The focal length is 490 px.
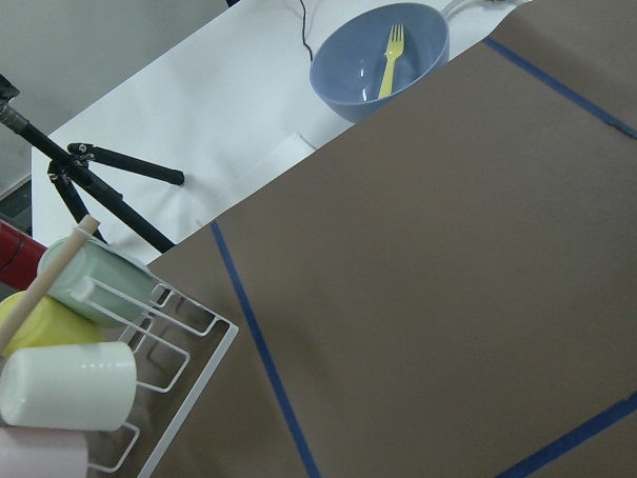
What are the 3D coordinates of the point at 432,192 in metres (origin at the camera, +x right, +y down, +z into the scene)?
(0.115, -0.047, 0.494)

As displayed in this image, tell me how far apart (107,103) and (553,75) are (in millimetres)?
929

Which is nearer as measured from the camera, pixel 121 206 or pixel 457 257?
pixel 457 257

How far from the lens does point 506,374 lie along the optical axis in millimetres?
381

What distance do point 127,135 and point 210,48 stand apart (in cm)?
25.0

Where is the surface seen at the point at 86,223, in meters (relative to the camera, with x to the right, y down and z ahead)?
(-0.194, -0.013, 0.412)

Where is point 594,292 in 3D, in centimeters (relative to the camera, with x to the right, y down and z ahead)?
(21.8, 4.2, 38.5)

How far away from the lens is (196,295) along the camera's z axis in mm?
552

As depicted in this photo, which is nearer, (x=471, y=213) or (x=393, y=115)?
(x=471, y=213)

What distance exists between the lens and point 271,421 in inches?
17.33

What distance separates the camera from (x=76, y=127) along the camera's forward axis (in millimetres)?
1089

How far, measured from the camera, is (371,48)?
2.373 ft

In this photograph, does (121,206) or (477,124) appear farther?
(121,206)

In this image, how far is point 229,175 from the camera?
79.4 cm

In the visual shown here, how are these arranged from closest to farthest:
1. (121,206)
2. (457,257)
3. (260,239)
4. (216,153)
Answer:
(457,257)
(260,239)
(121,206)
(216,153)

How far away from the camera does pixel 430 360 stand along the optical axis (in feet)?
1.346

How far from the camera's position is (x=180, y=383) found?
0.499m

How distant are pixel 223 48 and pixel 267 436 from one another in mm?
818

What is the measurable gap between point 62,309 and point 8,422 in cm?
9.7

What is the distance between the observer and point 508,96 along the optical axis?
1.694ft

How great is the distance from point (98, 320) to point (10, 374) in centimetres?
8.1

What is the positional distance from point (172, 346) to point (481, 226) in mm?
330

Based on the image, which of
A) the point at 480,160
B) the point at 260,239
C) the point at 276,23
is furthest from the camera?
the point at 276,23
